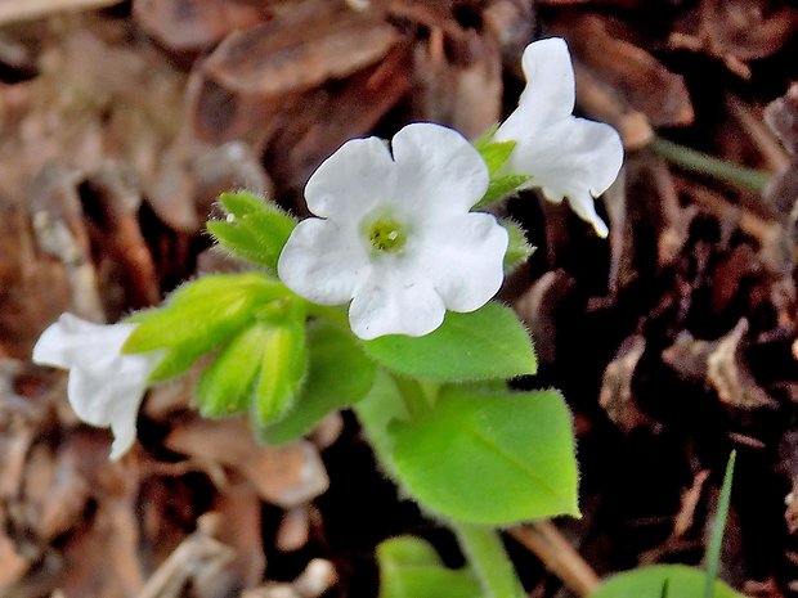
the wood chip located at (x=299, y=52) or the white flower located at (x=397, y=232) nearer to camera the white flower
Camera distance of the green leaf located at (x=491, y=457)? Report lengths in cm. 11.5 cm
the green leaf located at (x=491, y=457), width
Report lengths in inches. 0.4 in
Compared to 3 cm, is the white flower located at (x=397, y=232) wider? no
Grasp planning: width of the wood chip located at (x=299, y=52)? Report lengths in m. 0.006 m
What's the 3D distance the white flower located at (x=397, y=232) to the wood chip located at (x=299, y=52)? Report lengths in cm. 3.0 cm
